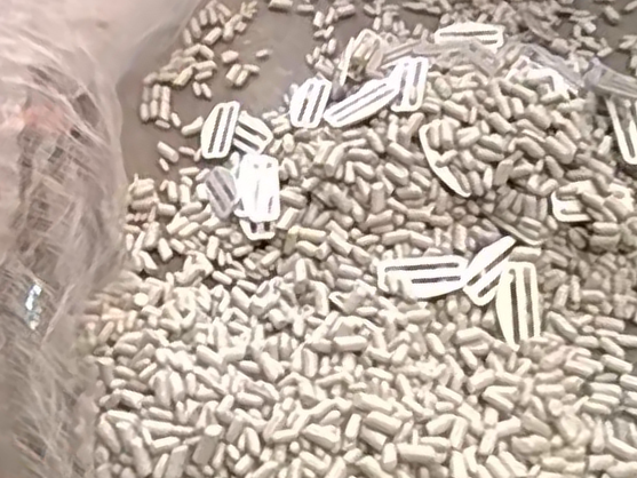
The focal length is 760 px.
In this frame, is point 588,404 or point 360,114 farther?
point 360,114

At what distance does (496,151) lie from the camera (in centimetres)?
53.0

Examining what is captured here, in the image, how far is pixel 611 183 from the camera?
534mm

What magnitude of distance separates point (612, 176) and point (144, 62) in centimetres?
41.1

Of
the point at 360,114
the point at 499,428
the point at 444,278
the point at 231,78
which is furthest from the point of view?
the point at 231,78

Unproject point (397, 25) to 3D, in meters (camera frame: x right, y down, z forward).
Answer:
(0.075, -0.202, 0.723)

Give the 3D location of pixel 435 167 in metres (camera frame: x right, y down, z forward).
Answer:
(0.083, -0.051, 0.542)

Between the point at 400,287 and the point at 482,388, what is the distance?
3.30 inches

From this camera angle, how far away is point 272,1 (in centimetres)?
73.4

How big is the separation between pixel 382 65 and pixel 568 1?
203 mm

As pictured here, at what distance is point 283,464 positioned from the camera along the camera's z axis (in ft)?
1.369

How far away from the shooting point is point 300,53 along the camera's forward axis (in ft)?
2.299

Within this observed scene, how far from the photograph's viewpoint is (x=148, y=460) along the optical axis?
1.417 feet

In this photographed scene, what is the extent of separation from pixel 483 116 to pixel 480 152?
3.2 cm

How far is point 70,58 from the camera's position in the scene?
20.46 inches

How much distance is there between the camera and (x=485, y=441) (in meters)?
0.453

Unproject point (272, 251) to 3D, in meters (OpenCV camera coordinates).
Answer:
(-0.034, 0.009, 0.573)

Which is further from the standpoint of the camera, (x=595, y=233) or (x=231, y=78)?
(x=231, y=78)

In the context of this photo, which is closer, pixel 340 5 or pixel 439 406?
pixel 439 406

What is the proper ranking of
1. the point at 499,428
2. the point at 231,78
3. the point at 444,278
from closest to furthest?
1. the point at 499,428
2. the point at 444,278
3. the point at 231,78

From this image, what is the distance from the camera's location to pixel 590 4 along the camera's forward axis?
2.416ft

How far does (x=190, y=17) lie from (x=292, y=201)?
0.242m

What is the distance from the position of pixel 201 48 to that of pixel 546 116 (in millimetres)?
321
